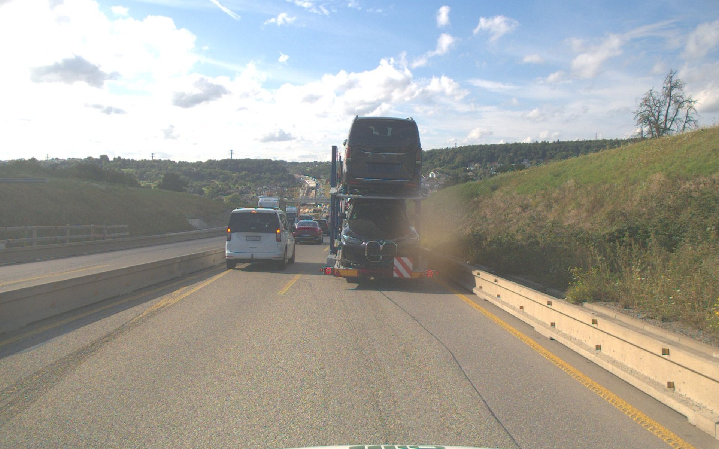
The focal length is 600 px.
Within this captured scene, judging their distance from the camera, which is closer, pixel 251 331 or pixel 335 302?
pixel 251 331

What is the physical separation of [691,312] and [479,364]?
4017 millimetres

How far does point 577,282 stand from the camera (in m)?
11.9

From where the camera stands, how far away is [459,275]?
15499mm

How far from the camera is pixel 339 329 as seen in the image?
852 cm

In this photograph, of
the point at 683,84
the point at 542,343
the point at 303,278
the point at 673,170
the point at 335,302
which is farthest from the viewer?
the point at 683,84

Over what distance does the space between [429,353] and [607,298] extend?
562 cm

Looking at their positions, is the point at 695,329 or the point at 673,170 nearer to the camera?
the point at 695,329

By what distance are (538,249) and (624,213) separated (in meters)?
7.34

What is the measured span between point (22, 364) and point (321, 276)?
34.7ft

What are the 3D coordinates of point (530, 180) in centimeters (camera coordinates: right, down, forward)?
(1328, -312, 4869)

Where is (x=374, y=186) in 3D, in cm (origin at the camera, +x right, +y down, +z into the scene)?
(22, -78, 1437)

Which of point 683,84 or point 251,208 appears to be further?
point 683,84

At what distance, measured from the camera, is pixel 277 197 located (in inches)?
2962

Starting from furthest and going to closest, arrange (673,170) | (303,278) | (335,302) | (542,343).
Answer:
1. (673,170)
2. (303,278)
3. (335,302)
4. (542,343)

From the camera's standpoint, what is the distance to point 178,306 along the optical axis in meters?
10.5

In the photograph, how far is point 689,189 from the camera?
1877 centimetres

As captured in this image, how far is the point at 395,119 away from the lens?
45.1 feet

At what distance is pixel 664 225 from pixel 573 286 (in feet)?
24.1

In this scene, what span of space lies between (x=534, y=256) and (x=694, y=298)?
7.46 metres

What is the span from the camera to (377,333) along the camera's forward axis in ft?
26.7

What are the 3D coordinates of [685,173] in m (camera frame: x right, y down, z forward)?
(12.77, -1.79, 24.08)

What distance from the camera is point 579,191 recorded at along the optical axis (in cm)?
3363
